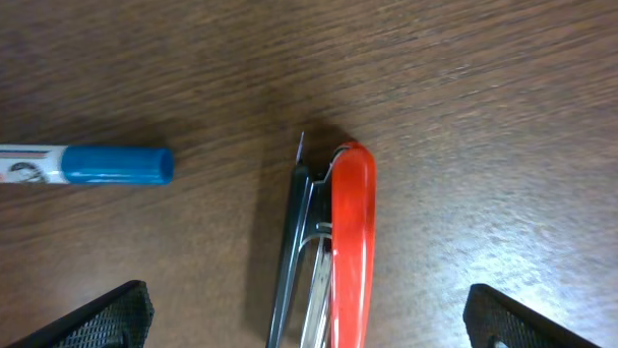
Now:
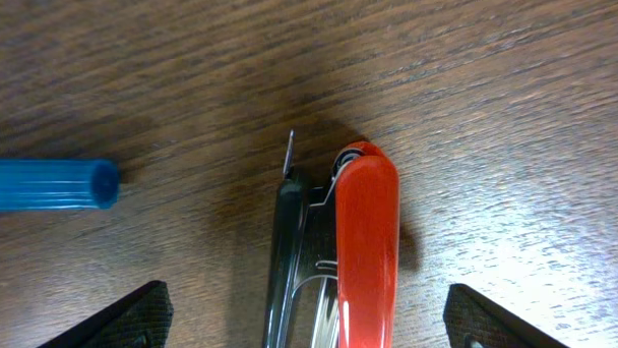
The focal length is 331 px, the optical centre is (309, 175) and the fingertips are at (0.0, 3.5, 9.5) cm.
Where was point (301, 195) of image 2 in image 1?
[308, 175]
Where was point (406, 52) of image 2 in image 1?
[383, 80]
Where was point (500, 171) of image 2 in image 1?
[452, 167]
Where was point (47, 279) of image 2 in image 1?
[112, 241]
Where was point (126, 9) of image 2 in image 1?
[190, 46]
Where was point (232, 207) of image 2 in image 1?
[255, 189]
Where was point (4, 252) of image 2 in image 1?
[82, 219]
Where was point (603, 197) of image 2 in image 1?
[527, 189]
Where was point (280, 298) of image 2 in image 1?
[288, 257]
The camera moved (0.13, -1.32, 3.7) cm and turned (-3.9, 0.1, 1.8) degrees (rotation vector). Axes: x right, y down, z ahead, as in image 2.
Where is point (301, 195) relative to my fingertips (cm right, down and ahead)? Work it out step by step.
In image 1: (308, 175)
Lens distortion: small
Without the rotation = (308, 175) rotated by (3.9, -0.1, -1.8) degrees = (307, 152)
Shift in y = 152 - 195 = -43 px
Pixels from centre = 152 - 175 = -23 px
Depth = (focal length · move down - pixels from centre · move ahead) / shift = (331 · (-1.32) - (-23) · 3.7) / (-43) = (-436.92 - (-85.1)) / (-43) = -351.82 / (-43) = 8.2 cm
Right of the camera = (x - centre x) · depth / focal length = (301 - 309) · 8.2 / 331 = -0.2 cm
Down from the camera = (y - centre y) · depth / focal length = (195 - 175) · 8.2 / 331 = 0.5 cm
Offset = (right, down, depth) - fingertips = (-0.2, 0.5, 8.2) - (0.0, 3.5, 9.5) = (-0.2, -3.0, -1.3) cm
If I closed now, would that point be between the fingertips? no
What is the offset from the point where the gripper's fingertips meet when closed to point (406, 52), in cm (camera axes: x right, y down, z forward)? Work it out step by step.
In image 1: (383, 80)
Lens distortion: small
Without the rotation = (383, 80) rotated by (3.9, -0.1, -1.8) degrees = (381, 53)
Shift in x = 381 - 406 = -25 px
Pixels from centre = 381 - 309 = 72 px
Depth = (focal length · move right - pixels from centre · move ahead) / shift = (331 · 0.13 - 72 · 3.7) / (-25) = (43.03 - 266.4) / (-25) = -223.37 / (-25) = 8.9 cm
Right of the camera = (x - centre x) · depth / focal length = (406 - 309) · 8.9 / 331 = 2.6 cm
Down from the camera = (y - centre y) · depth / focal length = (52 - 175) · 8.9 / 331 = -3.3 cm
Offset = (right, down, depth) - fingertips = (2.6, -3.3, 8.9) - (0.0, 3.5, 9.5) = (2.6, -6.8, -0.6) cm
If I closed now, would that point be between the fingertips? no
